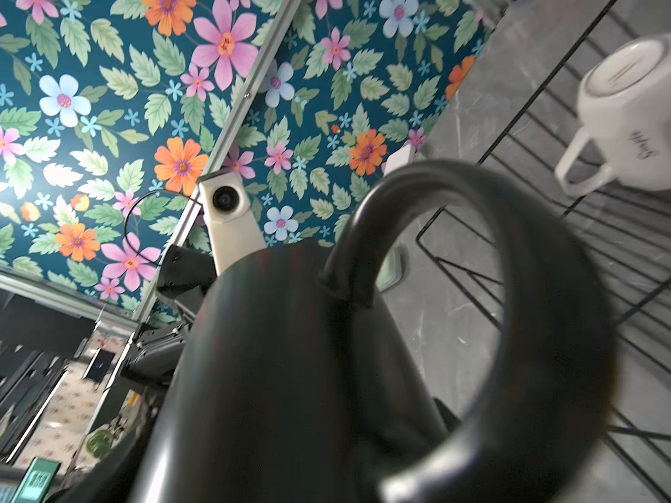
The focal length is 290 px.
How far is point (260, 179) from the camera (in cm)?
70.0
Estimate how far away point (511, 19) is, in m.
0.58
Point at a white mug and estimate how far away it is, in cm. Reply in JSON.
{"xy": [633, 92], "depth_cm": 22.2}
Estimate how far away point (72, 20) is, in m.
0.53
